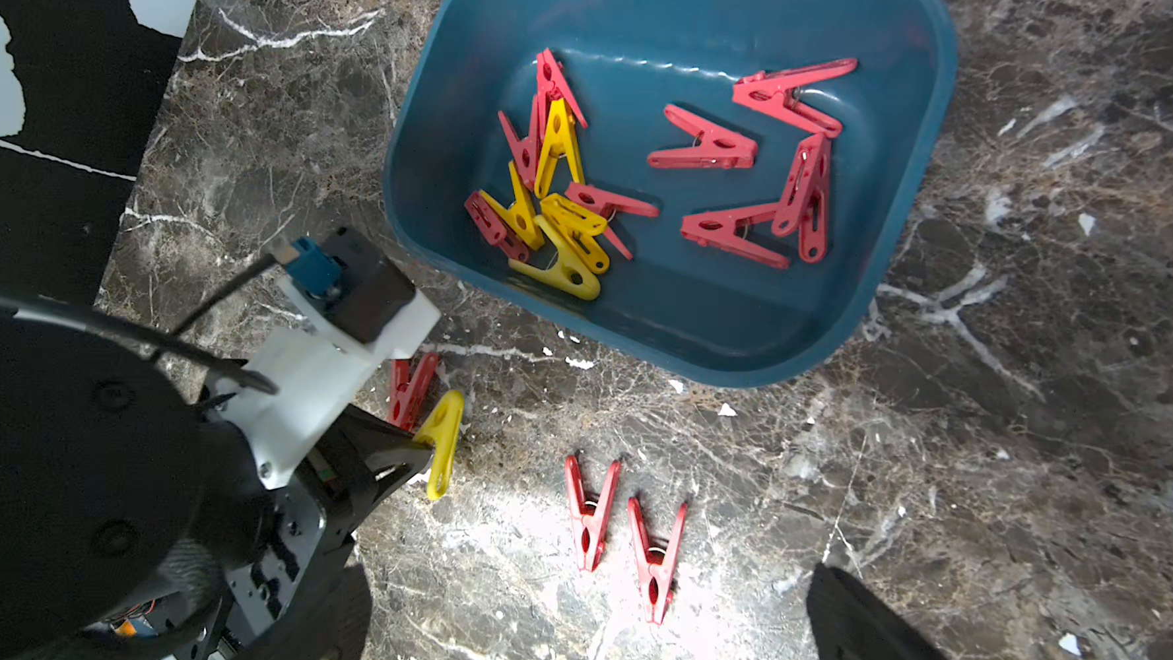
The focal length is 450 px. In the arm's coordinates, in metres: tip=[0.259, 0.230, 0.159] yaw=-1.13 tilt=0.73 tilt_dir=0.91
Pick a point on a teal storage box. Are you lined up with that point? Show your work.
Teal storage box: at (931, 30)
Spot straight below the gripper: (694, 485)
Offset right in the image ≈ 0.099 m
Offset up in the image ≈ 0.160 m
Image right, in the arm's axes = (cos(yaw), sin(yaw)) = (cos(-1.13), sin(-1.13)) = (0.427, -0.904)
Image up, in the arm's axes = (-sin(yaw), cos(yaw)) = (0.904, 0.427)
Move = offset right * image right + offset up * image up = 0.099 * (0.427, -0.904) + 0.160 * (0.904, 0.427) = (0.187, -0.021) m
Target = tip + move = (0.259, 0.230) + (0.187, -0.021) = (0.446, 0.209) m
Length of the move = sqrt(0.187^2 + (-0.021)^2) = 0.188 m
Lined up (within 0.02 m)? 0.188 >= 0.02, so no
